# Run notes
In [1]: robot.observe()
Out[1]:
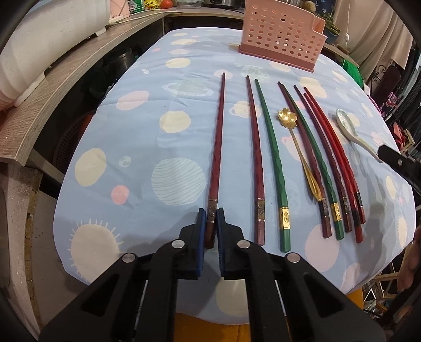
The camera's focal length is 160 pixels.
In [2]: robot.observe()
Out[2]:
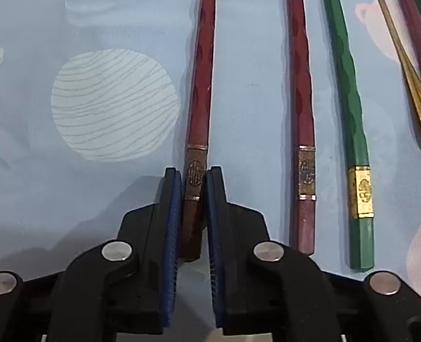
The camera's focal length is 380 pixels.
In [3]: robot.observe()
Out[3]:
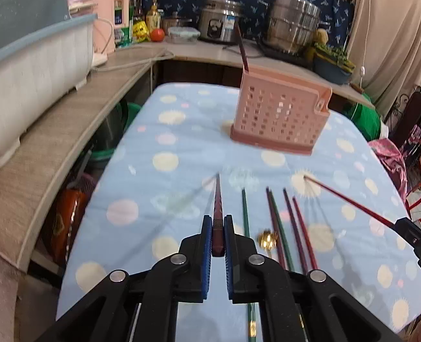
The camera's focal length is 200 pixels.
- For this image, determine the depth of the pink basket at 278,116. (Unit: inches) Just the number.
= 13.5
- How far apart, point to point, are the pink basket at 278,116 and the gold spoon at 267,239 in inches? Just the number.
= 8.7
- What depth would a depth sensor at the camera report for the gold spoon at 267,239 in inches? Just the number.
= 9.9
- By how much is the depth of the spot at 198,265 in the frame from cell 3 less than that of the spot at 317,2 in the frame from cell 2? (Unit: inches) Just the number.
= 3.4
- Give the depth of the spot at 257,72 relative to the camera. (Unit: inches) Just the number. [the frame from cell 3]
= 13.5
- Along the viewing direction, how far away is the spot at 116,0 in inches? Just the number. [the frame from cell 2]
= 5.8
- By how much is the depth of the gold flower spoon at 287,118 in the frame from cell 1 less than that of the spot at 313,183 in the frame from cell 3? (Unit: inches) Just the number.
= 6.5
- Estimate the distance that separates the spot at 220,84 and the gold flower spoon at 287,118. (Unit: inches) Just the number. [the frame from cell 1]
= 4.2
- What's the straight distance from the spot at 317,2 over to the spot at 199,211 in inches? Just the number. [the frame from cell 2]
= 4.4
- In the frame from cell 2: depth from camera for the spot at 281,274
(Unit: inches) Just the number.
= 2.9
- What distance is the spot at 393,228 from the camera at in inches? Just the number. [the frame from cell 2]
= 5.5
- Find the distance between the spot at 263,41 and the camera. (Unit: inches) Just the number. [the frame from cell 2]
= 6.0
